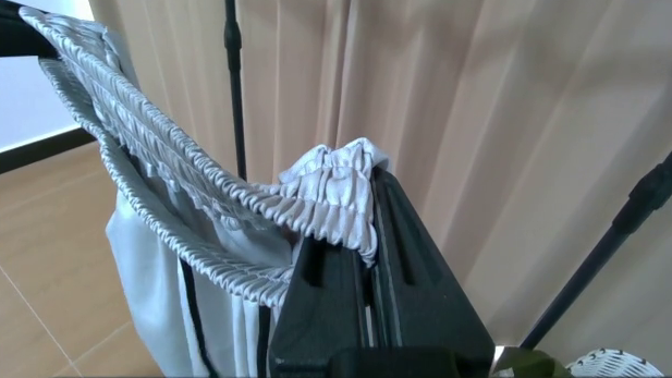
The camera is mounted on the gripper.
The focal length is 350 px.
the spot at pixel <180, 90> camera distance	120 cm
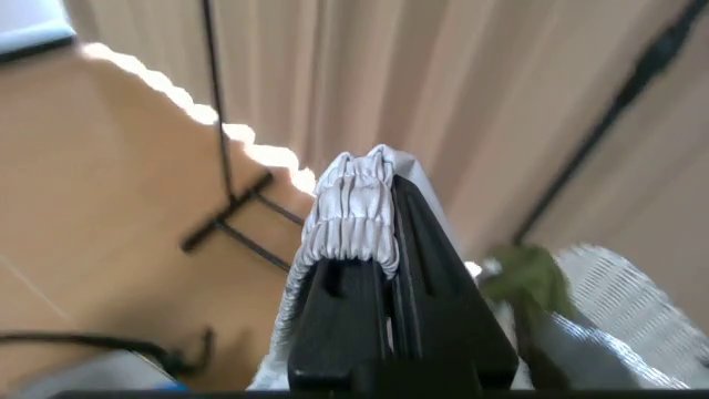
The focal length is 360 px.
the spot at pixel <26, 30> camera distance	145 cm
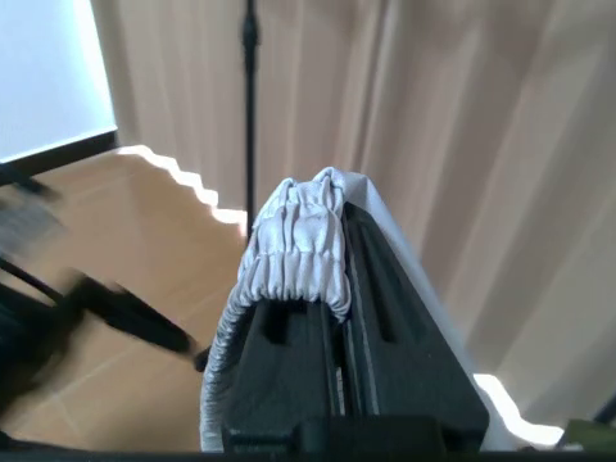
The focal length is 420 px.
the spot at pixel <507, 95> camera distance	72 cm
